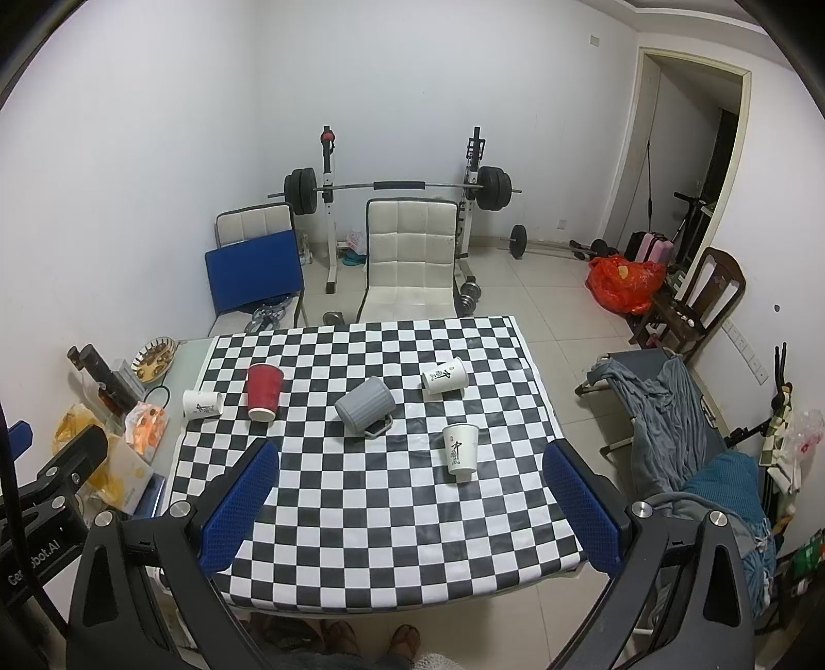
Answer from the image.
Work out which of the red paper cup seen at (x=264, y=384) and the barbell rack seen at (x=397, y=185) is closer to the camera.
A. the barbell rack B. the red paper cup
B
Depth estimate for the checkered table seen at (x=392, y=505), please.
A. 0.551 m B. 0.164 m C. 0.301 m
A
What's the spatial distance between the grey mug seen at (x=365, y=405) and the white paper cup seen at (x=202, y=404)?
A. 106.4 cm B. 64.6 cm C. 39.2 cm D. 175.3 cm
C
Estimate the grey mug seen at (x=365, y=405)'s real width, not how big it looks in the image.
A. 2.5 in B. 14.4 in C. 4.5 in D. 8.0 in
C
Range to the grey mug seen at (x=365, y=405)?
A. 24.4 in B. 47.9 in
A
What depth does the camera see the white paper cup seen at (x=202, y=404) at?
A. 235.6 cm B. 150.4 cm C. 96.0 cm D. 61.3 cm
D
